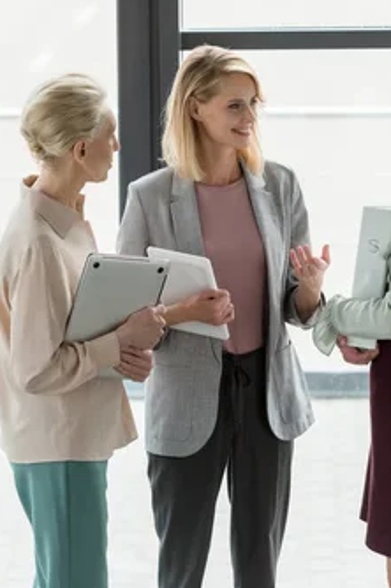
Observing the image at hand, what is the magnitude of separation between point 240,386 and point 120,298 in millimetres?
575

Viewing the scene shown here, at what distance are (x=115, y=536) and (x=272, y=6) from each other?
1468 millimetres

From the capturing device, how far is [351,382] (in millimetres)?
7156

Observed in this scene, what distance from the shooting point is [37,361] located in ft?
17.6

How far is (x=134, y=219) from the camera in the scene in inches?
235

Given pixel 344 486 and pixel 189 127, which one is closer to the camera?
pixel 189 127

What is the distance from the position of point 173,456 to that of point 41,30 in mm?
1410

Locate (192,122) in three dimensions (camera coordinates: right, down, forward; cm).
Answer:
(-1, -37, 595)

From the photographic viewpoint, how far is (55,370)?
5.38 m

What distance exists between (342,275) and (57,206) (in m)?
1.65

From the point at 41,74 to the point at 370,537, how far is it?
1.74 metres

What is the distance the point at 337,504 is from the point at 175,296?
1706 mm

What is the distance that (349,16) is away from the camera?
6.85m

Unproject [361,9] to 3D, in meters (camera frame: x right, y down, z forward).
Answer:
(0.41, -0.70, 6.85)

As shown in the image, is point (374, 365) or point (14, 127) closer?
point (374, 365)

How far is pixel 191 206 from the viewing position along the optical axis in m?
5.91

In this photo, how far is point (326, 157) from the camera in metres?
6.99

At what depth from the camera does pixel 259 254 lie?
5970 millimetres

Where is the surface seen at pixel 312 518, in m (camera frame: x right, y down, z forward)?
(0.30, 0.58, 7.25)

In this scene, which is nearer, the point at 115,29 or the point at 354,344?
the point at 354,344

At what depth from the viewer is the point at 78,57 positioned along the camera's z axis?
6874 mm
